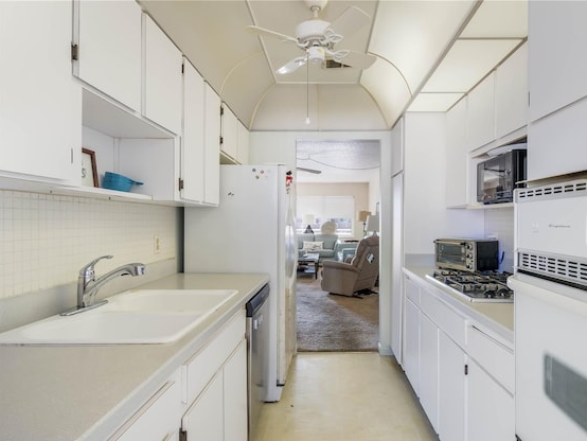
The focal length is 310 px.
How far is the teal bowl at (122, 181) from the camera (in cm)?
139.8
